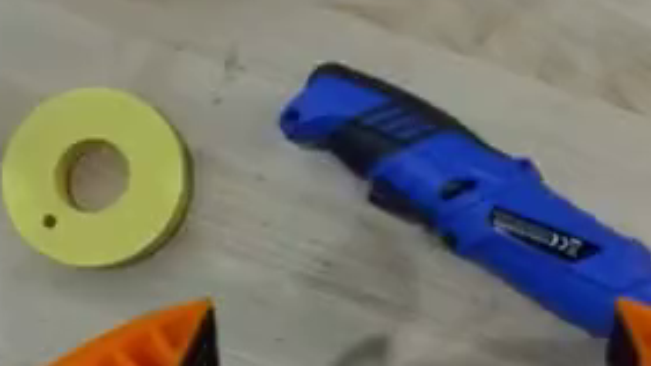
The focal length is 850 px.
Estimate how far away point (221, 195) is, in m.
0.430
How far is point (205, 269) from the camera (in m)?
0.426
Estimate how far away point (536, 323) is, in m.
0.423
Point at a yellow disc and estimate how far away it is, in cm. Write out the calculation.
Pixel: (112, 235)
Opposite edges: (3, 177), (191, 177)
Span in the image = 191 - 3 = 188 px
Real span: about 9.2 cm
Depth = focal length * real span / span in the image = 850 * 9.2 / 188 = 41.6 cm
